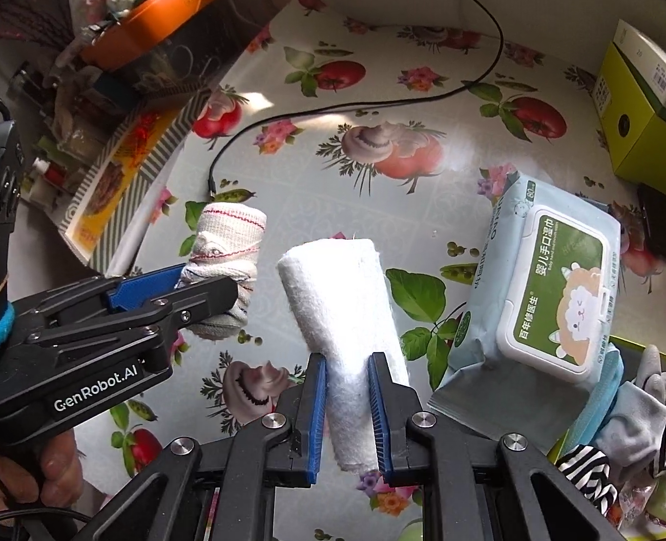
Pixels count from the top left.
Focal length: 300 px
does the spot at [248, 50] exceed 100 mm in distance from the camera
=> yes
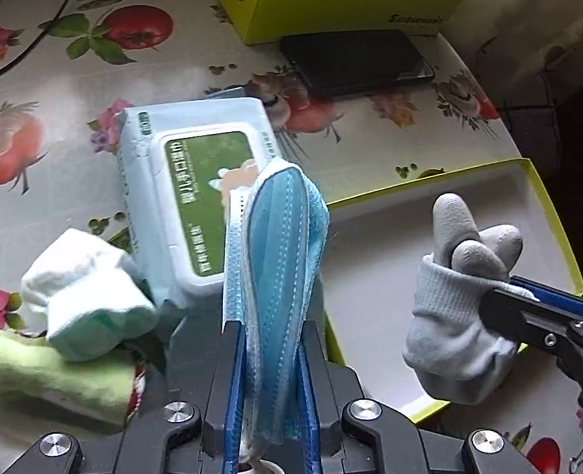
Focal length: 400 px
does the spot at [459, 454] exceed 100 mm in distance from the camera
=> no
